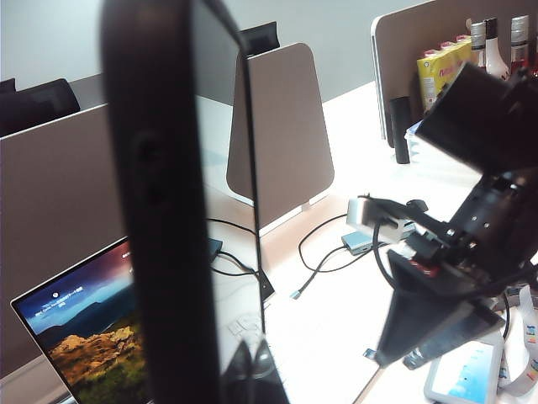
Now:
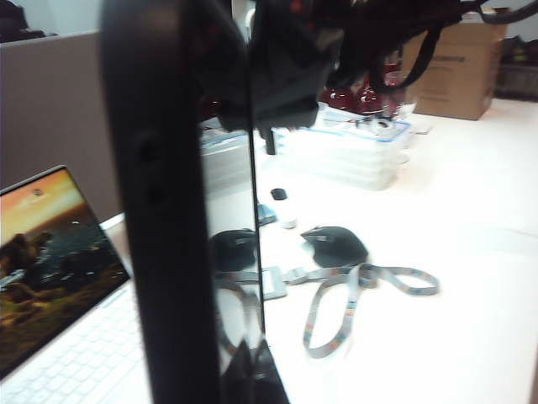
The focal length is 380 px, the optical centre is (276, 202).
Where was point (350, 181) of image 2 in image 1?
hidden
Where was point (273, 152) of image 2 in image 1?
[406, 161]
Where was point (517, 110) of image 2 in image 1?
out of view
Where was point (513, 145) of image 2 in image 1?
out of view
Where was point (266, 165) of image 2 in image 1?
[399, 175]
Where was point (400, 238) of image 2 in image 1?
out of view
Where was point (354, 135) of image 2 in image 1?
hidden
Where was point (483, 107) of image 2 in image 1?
out of view
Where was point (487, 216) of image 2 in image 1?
out of view
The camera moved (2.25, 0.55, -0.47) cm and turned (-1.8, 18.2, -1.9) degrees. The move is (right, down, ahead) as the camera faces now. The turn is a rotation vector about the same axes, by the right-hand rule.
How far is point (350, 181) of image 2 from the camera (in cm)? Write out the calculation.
Match in image 1: hidden, so can't triangulate
Estimated depth ≈ 83.2 cm
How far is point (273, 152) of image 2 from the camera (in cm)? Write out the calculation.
Match in image 1: (406, 161)
Lens distortion: small
With the camera's turn undone = (406, 161) rotated by (1.8, -18.2, 1.9) degrees = (282, 154)
Shift in x = 282 − 273 = 9 px, too small to triangulate
Estimated depth ≈ 101.7 cm
